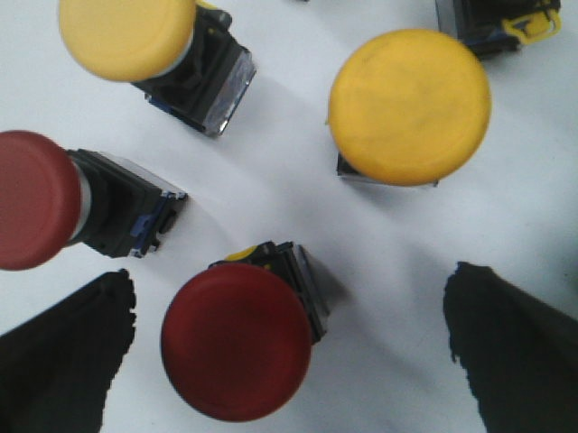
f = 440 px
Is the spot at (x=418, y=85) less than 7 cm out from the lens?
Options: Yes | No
No
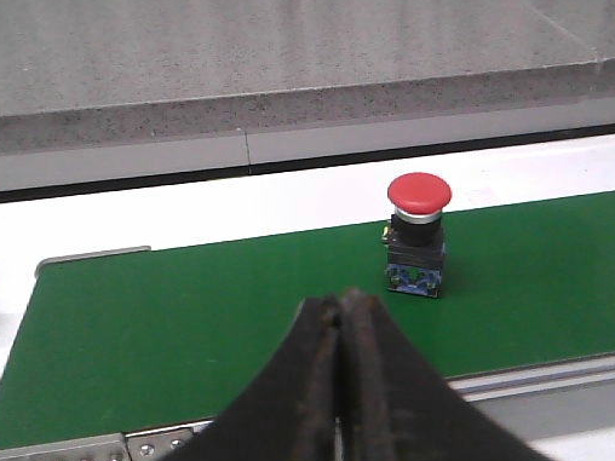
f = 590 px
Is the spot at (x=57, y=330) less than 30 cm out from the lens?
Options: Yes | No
No
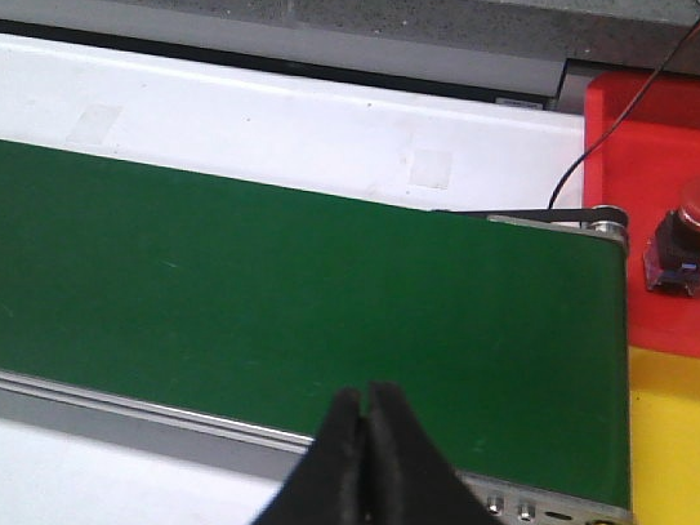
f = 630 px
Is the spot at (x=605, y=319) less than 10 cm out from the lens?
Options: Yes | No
No
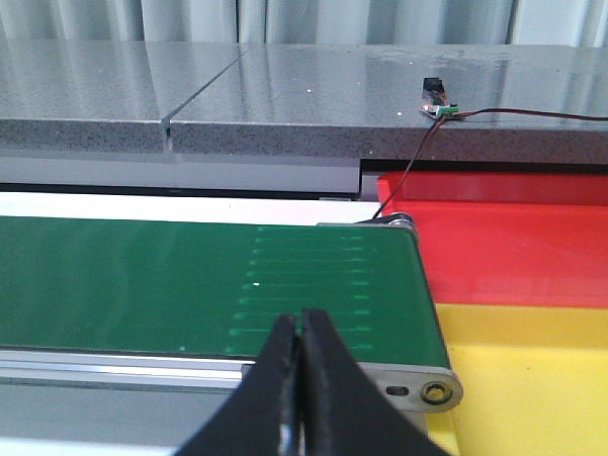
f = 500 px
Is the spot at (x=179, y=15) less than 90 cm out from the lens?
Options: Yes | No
No
